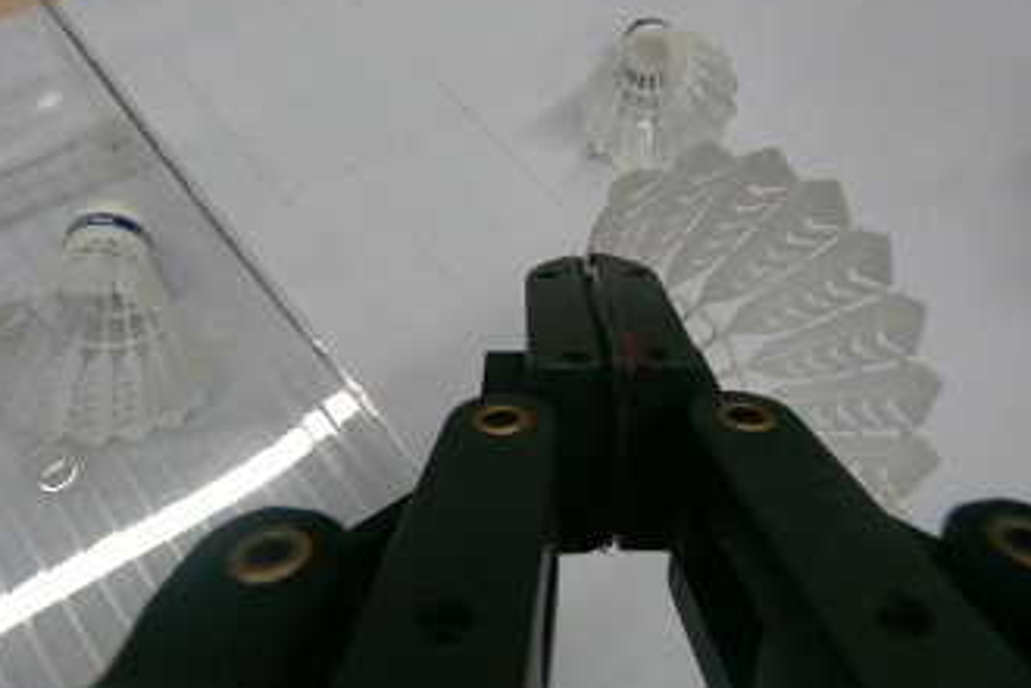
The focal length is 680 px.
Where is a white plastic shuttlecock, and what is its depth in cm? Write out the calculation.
Pixel: (73, 354)
Edges: (26, 281), (163, 426)
Size in the image = √((163 − 26)² + (426 − 281)²) = 199 px
Actual size ≈ 5.9 cm
Distance = focal length × actual size / size in the image = 680 × 5.9 / 199 = 20.2 cm
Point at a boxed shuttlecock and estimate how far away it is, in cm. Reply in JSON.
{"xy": [123, 401], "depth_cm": 22.1}
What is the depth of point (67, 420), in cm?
21.2
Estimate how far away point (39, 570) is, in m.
0.20
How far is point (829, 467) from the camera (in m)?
0.07
